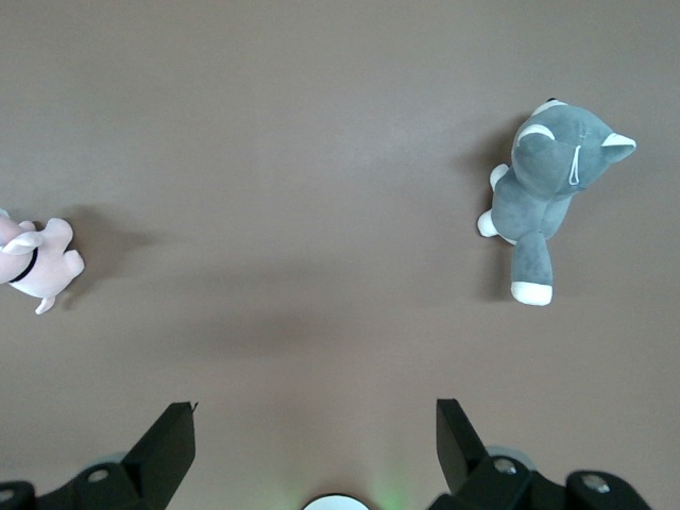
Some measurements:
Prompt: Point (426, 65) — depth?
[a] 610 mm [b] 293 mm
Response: [a] 610 mm

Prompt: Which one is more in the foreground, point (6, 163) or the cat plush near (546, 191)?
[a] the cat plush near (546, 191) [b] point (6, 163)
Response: [a] the cat plush near (546, 191)

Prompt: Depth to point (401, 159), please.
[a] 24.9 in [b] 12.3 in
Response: [a] 24.9 in

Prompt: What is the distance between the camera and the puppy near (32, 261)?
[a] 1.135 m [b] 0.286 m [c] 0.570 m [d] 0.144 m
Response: [c] 0.570 m

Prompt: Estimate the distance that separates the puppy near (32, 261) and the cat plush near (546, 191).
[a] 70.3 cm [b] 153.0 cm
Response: [a] 70.3 cm

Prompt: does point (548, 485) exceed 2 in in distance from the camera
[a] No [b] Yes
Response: [b] Yes

